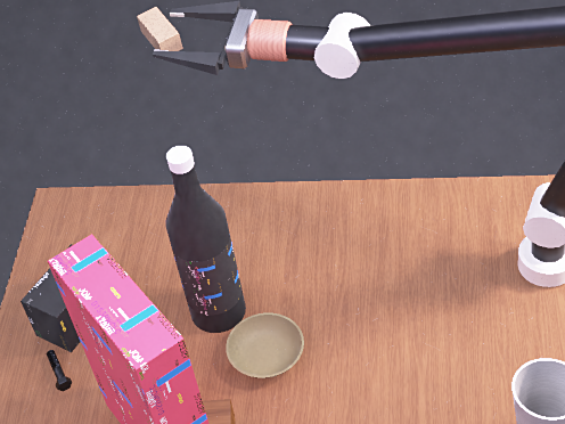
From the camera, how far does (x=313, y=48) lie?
1.376m

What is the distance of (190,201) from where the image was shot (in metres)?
1.326

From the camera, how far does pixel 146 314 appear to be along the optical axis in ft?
3.756

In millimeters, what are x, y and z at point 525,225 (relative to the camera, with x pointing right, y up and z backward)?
(306, -16, -1409)

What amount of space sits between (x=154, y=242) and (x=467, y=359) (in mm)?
484

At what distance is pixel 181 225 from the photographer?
52.83 inches

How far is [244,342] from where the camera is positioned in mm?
1461

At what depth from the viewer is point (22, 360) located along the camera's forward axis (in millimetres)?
1489

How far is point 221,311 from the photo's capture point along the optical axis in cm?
145.4

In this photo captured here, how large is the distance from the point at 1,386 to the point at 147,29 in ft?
1.684

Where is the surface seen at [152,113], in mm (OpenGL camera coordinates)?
(-347, 262, -2924)

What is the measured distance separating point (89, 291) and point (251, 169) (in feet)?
5.197

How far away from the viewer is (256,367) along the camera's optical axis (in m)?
1.436

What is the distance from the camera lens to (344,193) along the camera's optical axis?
64.23 inches

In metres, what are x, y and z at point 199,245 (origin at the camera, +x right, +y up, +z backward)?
(-0.101, -0.041, -1.353)
